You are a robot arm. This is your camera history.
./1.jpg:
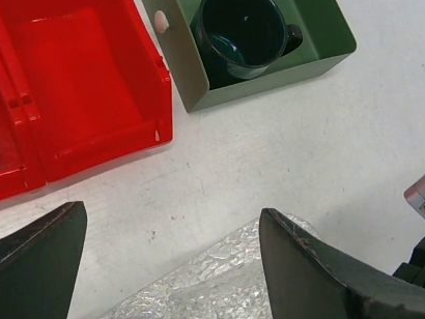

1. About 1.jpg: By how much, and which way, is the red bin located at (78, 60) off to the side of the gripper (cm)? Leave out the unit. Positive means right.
-10.4
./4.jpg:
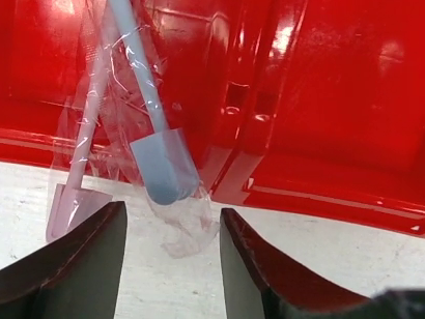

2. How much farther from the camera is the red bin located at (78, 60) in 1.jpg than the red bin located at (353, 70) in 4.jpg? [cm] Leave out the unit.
19.8
